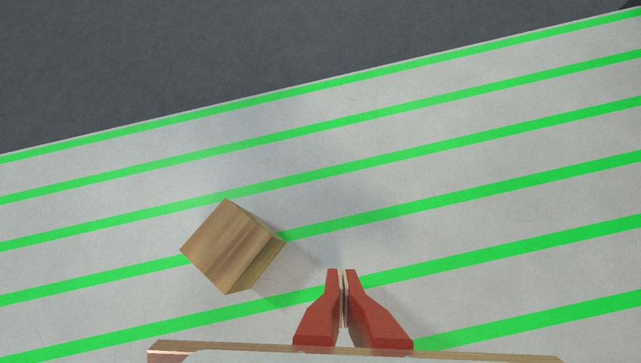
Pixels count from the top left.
What left/right and up/down correction puts the cube dead ahead of the jaws? Use mm. Positive means right and down. (-64, -23)
In this picture, how far from the camera is the cube? Use mm. 143
Still short of point [284, 246] after the jaws advance 20 mm straight ahead? True or false? True.
how far left-right is point [284, 246] relative to the hand
Use mm. Use signs: + is right. -40
On which side, left or right, of the fingers is point [38, 262]? left
Which way should the end effector shift to line up with point [376, 120], left or right? right
Going 20 mm along the direction the fingers point: short of point [38, 262] still? True or false? True.
How far in front of the tool tip does point [376, 120] sit along the approach axis, ignoring sideways offset? Use mm. 71
